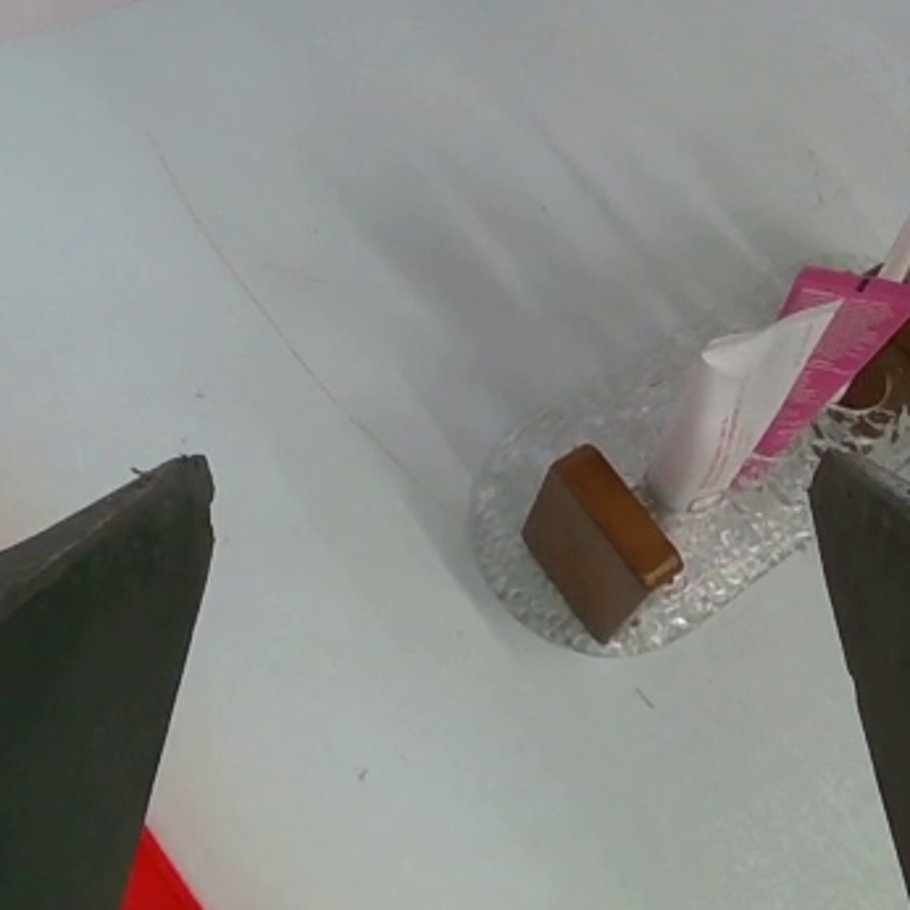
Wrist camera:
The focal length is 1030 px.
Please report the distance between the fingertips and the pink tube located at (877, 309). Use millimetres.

236 mm

